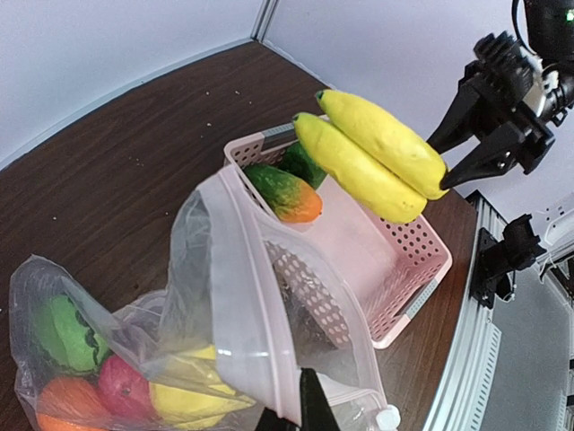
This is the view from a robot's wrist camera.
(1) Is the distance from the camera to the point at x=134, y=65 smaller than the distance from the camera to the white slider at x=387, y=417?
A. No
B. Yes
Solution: A
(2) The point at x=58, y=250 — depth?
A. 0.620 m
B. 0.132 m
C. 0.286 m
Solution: C
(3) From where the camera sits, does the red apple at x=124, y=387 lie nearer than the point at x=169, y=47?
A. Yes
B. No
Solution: A
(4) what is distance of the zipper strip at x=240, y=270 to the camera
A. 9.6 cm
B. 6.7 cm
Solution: A
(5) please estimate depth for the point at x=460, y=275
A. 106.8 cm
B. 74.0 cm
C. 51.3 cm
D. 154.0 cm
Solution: C
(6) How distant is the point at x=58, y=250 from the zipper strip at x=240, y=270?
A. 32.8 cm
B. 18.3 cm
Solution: A
